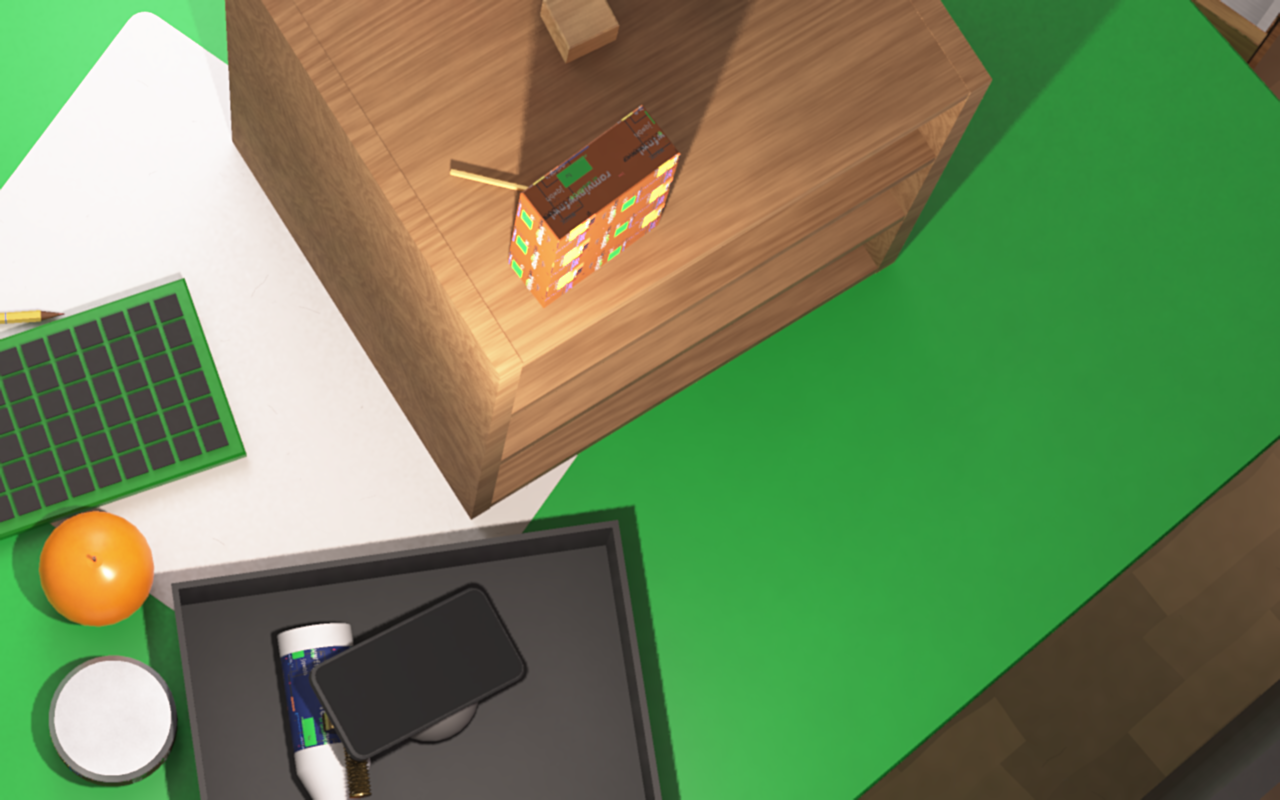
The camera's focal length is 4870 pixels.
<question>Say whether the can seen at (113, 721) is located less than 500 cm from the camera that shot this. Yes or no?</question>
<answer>yes</answer>
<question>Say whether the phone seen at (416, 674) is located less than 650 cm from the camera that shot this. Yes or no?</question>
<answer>yes</answer>
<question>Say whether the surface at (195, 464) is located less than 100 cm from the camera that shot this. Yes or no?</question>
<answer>no</answer>
